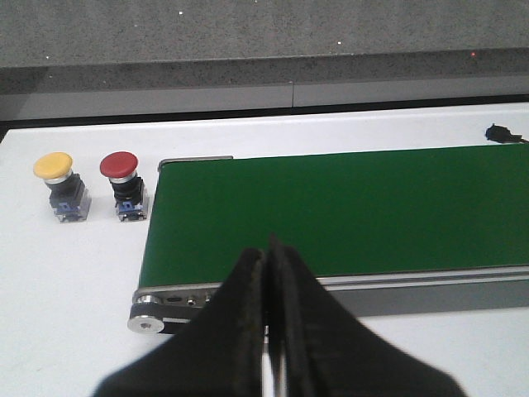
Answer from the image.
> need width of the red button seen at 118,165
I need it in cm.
3.7
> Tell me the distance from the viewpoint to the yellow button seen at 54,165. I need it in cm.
42.2
